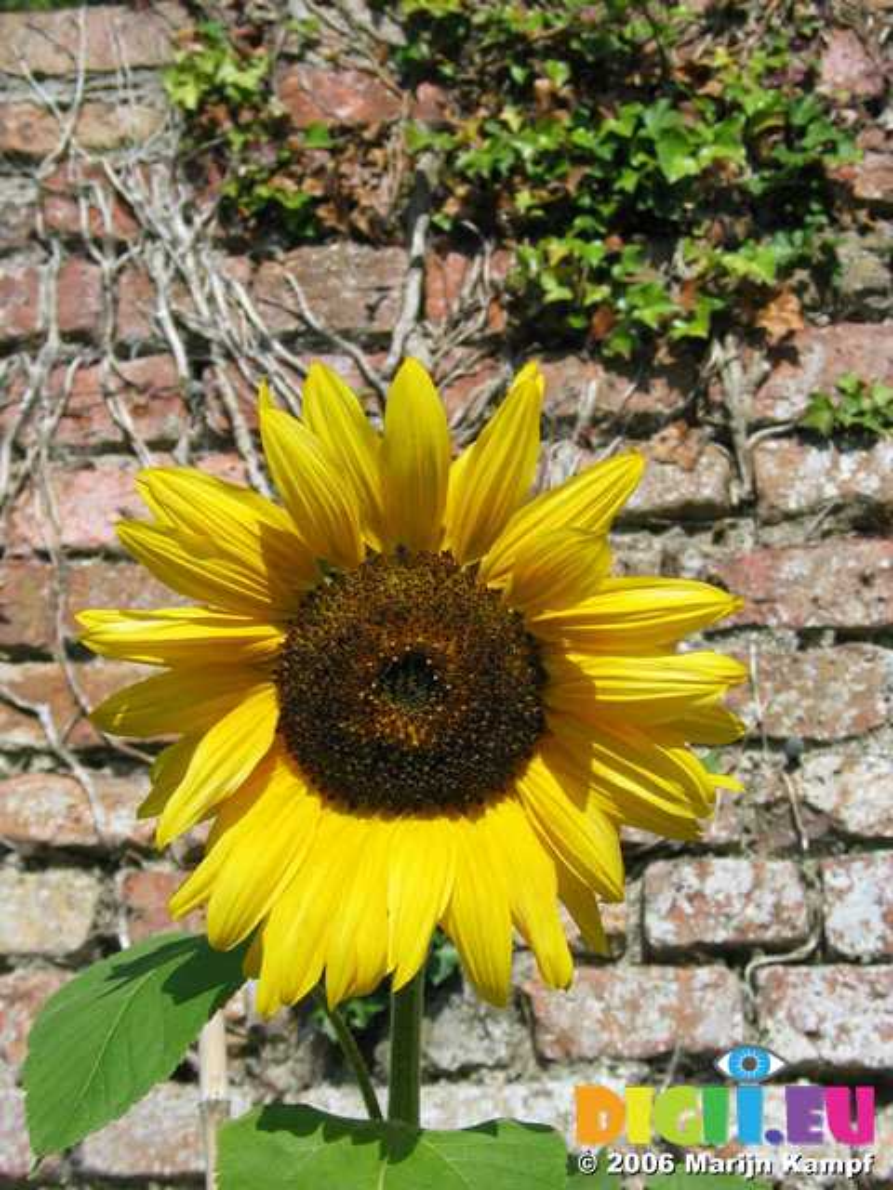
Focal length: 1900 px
<question>How far from the weathered brick at <95, 501> is the large green leaf at <382, 1153>? In feet, please.</question>
<answer>My estimate is 2.7 ft.</answer>
<question>Report the longest visible dimension of the weathered brick at <95, 501>. In feet, please.</question>
<answer>Roughly 0.7 ft at its longest.</answer>
<question>Which is closer: the large green leaf at <382, 1153>, the weathered brick at <95, 501>?</question>
<answer>The large green leaf is nearer.</answer>
